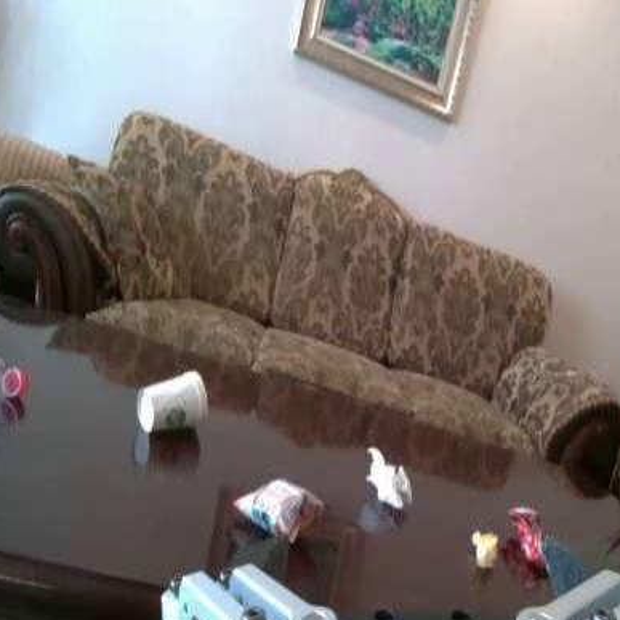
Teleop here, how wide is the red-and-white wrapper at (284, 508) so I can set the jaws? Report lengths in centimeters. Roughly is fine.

8 centimetres

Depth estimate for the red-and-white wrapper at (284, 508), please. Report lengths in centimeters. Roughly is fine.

71 centimetres

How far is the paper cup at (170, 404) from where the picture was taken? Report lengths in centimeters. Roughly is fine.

87 centimetres

